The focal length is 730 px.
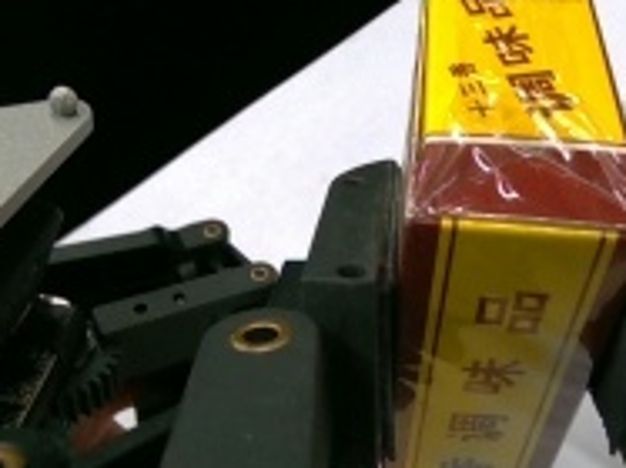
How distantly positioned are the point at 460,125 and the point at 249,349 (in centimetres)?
3.3

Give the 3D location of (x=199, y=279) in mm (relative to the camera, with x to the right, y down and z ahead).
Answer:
(-31, 12, 211)

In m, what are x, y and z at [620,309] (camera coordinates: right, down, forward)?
(0.034, 0.008, 0.076)

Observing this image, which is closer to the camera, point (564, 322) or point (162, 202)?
point (564, 322)

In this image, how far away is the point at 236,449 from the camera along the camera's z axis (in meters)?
0.06

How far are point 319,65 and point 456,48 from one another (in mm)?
483

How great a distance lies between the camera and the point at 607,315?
7.7 centimetres

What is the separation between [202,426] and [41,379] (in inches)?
4.89

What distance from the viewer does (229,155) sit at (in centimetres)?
49.6

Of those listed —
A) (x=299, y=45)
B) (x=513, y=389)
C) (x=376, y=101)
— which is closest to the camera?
(x=513, y=389)

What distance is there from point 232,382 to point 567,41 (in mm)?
61

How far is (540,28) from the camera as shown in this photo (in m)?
0.09

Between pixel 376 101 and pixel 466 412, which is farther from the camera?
pixel 376 101

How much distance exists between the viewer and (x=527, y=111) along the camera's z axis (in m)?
0.08

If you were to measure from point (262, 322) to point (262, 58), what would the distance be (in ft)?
3.52

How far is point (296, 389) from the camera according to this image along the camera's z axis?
0.07 metres

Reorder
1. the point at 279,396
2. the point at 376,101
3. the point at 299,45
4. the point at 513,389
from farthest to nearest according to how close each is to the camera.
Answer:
the point at 299,45 → the point at 376,101 → the point at 513,389 → the point at 279,396

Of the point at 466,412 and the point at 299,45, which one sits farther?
the point at 299,45

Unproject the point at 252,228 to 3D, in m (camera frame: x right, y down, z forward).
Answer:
(-0.031, -0.003, 0.410)

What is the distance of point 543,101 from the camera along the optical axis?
0.08 meters

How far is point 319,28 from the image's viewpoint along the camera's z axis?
116.0 cm

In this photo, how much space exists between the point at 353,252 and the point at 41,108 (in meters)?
0.11

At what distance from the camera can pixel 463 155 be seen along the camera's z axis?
7.7 cm
